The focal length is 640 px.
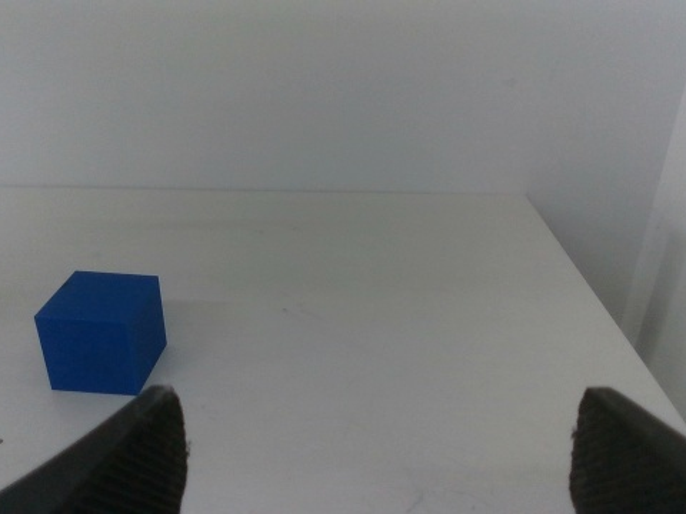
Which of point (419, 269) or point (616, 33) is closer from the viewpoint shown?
point (419, 269)

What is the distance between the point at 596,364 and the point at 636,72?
33.2 centimetres

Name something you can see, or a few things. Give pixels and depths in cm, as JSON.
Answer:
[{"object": "blue cube", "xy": [102, 331], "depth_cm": 35.0}]

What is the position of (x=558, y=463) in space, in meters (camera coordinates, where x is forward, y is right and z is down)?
(0.331, 0.110, 0.105)

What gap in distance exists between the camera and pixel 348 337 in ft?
1.395

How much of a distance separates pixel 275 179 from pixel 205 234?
0.116m

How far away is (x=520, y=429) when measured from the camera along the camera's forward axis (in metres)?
0.352

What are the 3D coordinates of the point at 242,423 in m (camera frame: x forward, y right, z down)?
(0.349, -0.055, 0.090)

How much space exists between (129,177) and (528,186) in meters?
0.398

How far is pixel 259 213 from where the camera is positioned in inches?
23.65

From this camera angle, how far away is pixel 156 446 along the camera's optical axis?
0.102m

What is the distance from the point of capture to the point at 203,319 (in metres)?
0.440

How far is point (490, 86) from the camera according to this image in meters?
0.607

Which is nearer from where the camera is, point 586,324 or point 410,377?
point 410,377

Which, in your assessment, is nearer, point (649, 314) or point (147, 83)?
point (147, 83)

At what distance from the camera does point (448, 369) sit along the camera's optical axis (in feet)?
1.305

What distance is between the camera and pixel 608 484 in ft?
0.342

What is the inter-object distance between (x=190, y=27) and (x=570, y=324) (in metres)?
0.406
